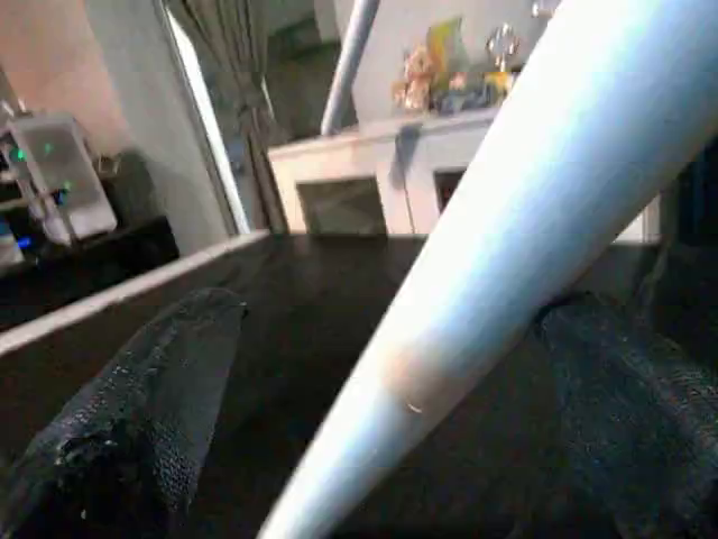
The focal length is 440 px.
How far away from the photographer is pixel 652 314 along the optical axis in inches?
15.21

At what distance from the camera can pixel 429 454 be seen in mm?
295

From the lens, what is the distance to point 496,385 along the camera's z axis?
1.129ft

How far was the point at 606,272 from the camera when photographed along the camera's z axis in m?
0.486

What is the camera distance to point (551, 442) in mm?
279

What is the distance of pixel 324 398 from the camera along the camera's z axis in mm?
384

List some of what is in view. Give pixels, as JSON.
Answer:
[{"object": "leg", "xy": [505, 248]}]

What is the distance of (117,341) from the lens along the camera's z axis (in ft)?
2.032

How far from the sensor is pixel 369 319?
51.2 centimetres
